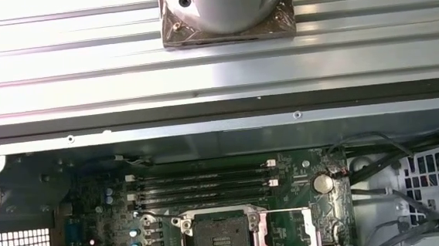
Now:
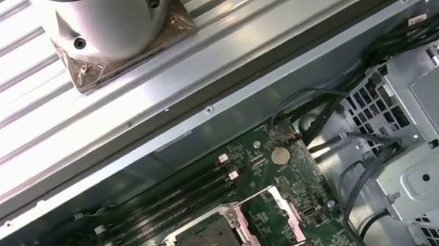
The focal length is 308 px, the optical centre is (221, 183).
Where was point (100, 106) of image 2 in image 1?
[175, 66]
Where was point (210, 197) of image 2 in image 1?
[242, 193]
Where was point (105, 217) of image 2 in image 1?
[138, 169]
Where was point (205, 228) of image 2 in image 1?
[225, 220]
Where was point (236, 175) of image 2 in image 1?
[275, 184]
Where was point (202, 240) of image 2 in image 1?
[218, 229]
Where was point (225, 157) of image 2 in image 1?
[273, 163]
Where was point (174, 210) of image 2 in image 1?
[203, 191]
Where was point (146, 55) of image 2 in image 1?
[238, 38]
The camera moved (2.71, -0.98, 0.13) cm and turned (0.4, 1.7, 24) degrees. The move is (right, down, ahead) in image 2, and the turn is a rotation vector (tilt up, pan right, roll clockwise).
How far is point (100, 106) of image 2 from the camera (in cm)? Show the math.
In image 1: (175, 66)
Lens distortion: small
Corrected for the turn = (175, 66) rotated by (-0.4, -1.7, -24) degrees = (123, 98)
Parallax in x = 123 − 100 = 23 px
Pixels from centre = 123 − 221 = -98 px
Depth = (focal length × move right − pixels from centre × move ahead) ÷ parallax = (308 × 2.71 − (-98) × 0.13) ÷ 23 = (834.68 − (-12.74)) ÷ 23 = 847.42 ÷ 23 = 36.8 cm
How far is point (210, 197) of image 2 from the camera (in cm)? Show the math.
In image 1: (242, 193)
Lens distortion: small
Corrected for the turn = (242, 193) rotated by (-0.4, -1.7, -24) degrees = (236, 188)
Parallax in x = 236 − 210 = 26 px
Pixels from centre = 236 − 221 = 15 px
Depth = (focal length × move right − pixels from centre × move ahead) ÷ parallax = (308 × 2.71 − 15 × 0.13) ÷ 26 = (834.68 − 1.95) ÷ 26 = 832.73 ÷ 26 = 32.0 cm
